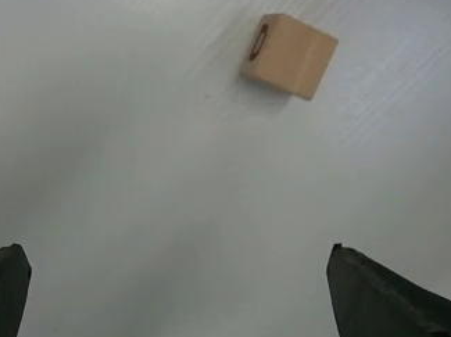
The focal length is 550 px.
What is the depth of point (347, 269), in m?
0.131
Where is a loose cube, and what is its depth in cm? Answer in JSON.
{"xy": [289, 57], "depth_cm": 23.6}
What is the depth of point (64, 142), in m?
0.263
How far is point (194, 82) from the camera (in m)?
0.262
